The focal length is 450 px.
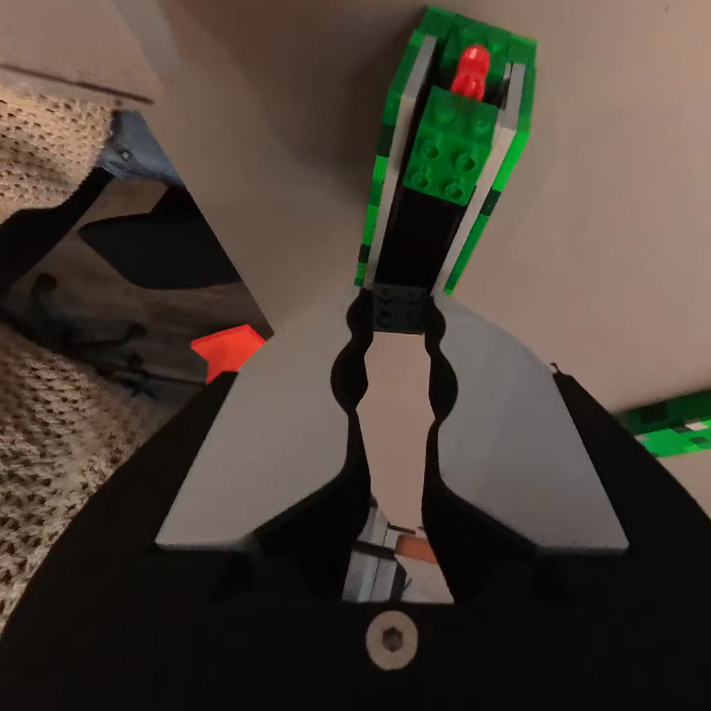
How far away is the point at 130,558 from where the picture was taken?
6.6 cm

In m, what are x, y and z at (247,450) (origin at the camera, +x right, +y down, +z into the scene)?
(-0.017, 0.016, 0.080)

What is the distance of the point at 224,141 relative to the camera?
183 mm

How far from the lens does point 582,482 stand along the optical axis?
6.9 centimetres

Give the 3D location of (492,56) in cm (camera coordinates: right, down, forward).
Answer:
(3.6, -7.6, 10.7)

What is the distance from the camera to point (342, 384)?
0.309ft

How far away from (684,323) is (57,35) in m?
0.23

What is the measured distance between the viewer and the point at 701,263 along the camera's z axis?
0.521 ft

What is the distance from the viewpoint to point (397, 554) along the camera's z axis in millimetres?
759

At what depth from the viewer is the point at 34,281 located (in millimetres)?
2115

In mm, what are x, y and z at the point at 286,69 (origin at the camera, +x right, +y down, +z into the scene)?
(-22, -97, 148)

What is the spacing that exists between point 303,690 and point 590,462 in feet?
0.17

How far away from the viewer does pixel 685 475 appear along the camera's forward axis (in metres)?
0.31

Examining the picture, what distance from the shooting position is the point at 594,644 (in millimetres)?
49
